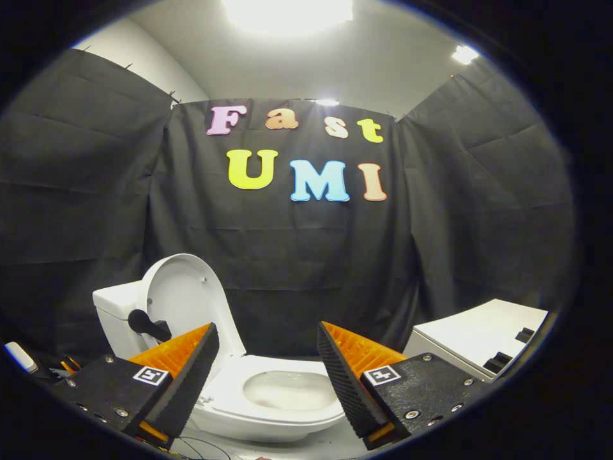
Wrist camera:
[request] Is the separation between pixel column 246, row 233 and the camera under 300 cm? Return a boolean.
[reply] true
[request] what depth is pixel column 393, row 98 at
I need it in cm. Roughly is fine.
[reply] 186 cm
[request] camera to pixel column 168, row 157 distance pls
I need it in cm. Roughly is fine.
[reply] 104 cm
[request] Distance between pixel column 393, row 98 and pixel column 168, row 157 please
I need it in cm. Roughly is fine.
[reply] 248 cm
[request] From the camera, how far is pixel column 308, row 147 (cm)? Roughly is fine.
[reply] 132 cm
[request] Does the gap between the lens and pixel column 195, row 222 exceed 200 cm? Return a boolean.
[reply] false
